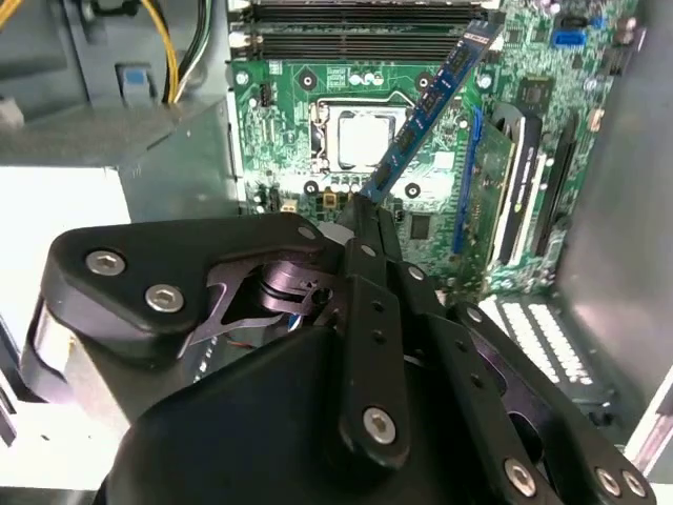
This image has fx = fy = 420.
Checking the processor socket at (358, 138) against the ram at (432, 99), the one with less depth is the ram.
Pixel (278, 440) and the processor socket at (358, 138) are 24.4 cm apart.
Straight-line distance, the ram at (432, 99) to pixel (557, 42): 13.0 cm.
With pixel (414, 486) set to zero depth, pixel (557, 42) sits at 18.3 cm.
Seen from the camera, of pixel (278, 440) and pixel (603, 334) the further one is pixel (603, 334).
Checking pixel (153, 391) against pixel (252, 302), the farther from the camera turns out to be pixel (252, 302).
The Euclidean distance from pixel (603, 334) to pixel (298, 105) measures 25.1 cm.
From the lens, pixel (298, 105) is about 28.0 cm away.
